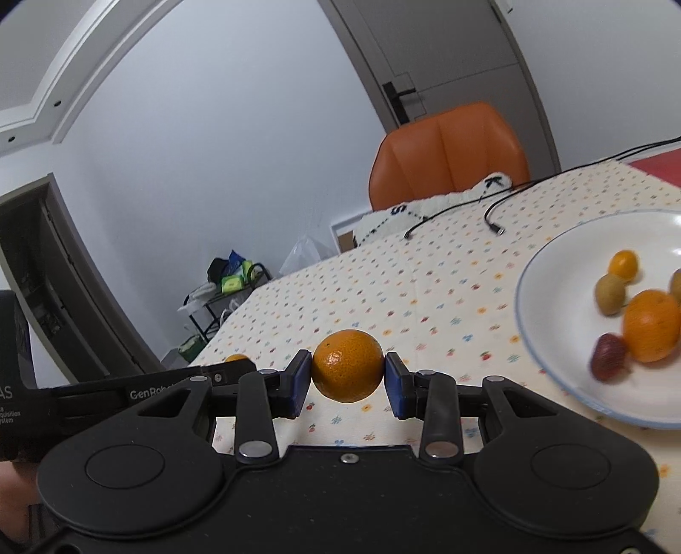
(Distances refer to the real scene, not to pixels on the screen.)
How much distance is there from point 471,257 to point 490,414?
286 millimetres

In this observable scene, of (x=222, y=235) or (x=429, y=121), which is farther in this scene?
(x=222, y=235)

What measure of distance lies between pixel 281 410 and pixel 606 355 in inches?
6.19

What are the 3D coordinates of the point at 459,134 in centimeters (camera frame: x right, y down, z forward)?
(30.1, -40.6, 77.4)

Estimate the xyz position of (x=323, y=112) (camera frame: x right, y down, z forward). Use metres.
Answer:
(-0.141, -0.890, 1.502)

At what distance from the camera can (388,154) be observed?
894 millimetres

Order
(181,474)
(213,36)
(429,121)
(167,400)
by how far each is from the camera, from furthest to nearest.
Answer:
1. (213,36)
2. (429,121)
3. (167,400)
4. (181,474)

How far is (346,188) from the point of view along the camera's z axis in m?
1.68

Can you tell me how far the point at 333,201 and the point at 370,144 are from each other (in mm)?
378

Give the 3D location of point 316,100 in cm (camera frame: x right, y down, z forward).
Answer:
(-18.1, -95.4, 147.6)

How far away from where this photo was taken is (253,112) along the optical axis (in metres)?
1.53

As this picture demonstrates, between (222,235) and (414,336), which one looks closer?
(414,336)

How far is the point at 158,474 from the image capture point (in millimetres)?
42

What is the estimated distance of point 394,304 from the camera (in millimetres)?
325

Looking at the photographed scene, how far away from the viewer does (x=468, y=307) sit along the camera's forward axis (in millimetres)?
262

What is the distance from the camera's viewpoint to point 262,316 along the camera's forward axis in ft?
1.51

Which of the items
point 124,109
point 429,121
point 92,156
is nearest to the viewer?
point 429,121

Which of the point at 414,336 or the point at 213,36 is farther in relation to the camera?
the point at 213,36

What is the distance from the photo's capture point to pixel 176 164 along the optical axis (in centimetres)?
172.1

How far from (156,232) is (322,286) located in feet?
6.75

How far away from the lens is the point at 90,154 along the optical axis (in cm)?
173.0

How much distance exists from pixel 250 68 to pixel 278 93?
0.801 ft

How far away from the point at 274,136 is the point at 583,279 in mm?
1714
